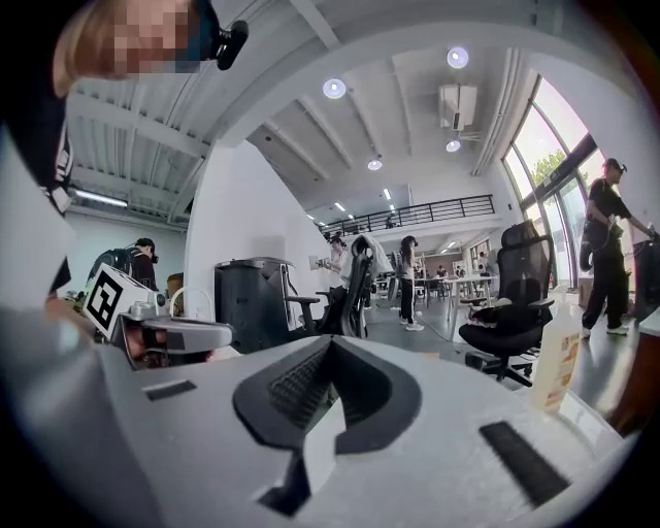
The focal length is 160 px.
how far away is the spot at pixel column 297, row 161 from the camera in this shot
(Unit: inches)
roughly 225.7 in

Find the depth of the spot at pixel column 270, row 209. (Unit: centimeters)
roughly 289.9 cm

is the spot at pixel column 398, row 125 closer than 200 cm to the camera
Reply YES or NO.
NO

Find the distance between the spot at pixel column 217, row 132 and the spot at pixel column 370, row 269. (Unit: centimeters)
roughly 234.1 cm

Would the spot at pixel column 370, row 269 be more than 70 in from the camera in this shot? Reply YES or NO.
NO

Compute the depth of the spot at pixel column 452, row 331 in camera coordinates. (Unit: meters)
roughly 1.501 m

